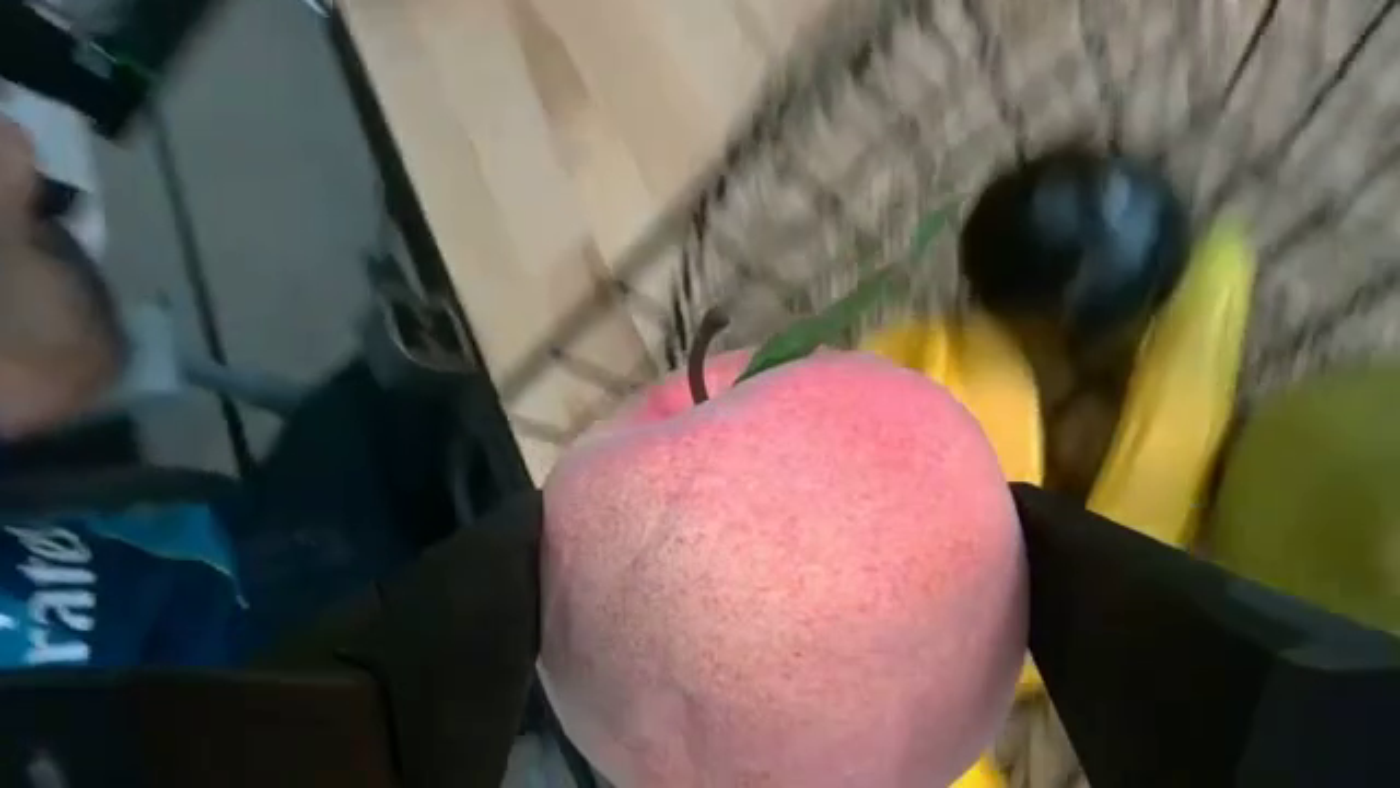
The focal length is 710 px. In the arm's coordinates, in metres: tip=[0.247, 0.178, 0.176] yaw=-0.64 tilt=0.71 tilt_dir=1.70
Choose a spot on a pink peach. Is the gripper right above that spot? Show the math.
Pink peach: at (782, 574)
Going straight down, the gripper lands at: (784, 513)
Offset right in the picture ≈ 0.012 m
Offset up in the picture ≈ -0.006 m
Picture right, in the arm's axes = (cos(yaw), sin(yaw)) = (cos(-0.64), sin(-0.64)) = (0.802, -0.597)
Picture up, in the arm's axes = (-sin(yaw), cos(yaw)) = (0.597, 0.802)
Move = offset right · picture right + offset up · picture up = 0.012 · (0.802, -0.597) + (-0.006) · (0.597, 0.802) = (0.006, -0.012) m
New position = tip + move = (0.247, 0.178) + (0.006, -0.012) = (0.253, 0.166) m
Distance to move = √(0.006² + (-0.012)²) = 0.013 m
Lined up (within 0.02 m)? 0.013 < 0.02, so yes
